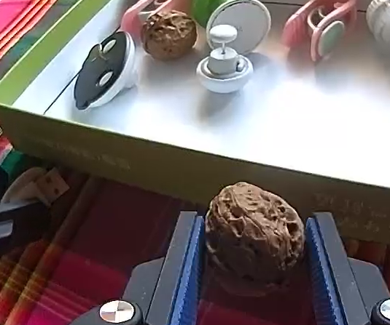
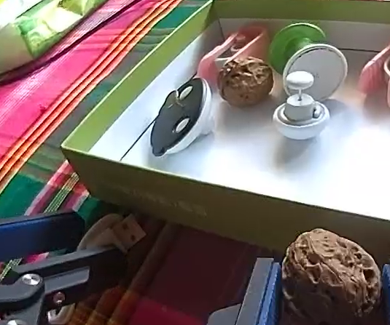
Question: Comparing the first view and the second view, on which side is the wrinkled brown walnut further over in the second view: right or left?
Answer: Right.

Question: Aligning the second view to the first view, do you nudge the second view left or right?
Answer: Left.

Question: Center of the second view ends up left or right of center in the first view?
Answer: Left.

